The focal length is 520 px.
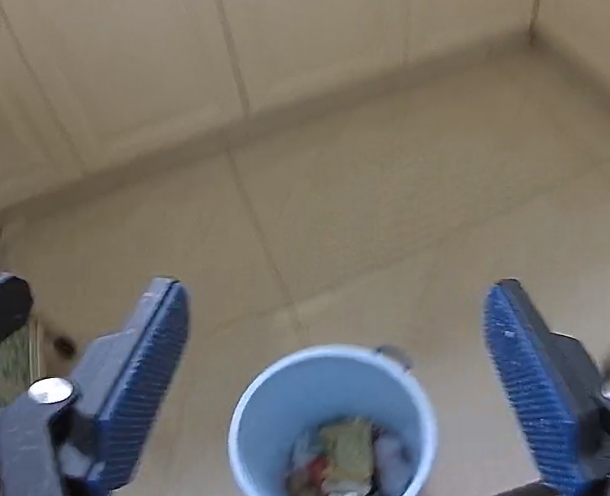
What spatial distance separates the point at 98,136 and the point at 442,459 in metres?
0.961

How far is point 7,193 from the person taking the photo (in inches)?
43.54

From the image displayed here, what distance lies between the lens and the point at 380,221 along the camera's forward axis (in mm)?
1096

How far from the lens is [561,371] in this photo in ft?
0.268

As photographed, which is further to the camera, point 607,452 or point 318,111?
point 318,111

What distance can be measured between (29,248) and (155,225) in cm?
34.1

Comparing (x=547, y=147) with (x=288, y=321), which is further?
(x=547, y=147)

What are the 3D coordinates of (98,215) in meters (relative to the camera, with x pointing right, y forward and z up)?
(-0.502, 1.195, 0.065)

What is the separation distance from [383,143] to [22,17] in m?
0.861

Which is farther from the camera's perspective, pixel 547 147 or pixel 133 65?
pixel 547 147

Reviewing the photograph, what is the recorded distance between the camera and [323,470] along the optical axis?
75.7cm

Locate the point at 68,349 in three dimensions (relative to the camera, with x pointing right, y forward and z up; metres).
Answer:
(-0.481, 0.978, -0.224)

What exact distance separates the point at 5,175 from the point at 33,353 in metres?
0.463

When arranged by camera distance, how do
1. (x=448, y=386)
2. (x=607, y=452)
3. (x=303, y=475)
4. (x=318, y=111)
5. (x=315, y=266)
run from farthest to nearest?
(x=318, y=111)
(x=315, y=266)
(x=448, y=386)
(x=303, y=475)
(x=607, y=452)

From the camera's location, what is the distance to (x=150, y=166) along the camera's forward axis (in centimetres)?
121.0

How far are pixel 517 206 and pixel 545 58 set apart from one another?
0.586m

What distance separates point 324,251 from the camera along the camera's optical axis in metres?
1.072

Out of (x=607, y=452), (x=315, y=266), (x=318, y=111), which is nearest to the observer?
(x=607, y=452)

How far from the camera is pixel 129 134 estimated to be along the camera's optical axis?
1.117m

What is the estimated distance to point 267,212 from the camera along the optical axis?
1.145 metres

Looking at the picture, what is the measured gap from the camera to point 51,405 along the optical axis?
0.077 m

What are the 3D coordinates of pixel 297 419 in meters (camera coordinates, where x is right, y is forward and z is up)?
(-0.013, 0.748, -0.259)

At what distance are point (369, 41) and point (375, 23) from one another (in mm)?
49
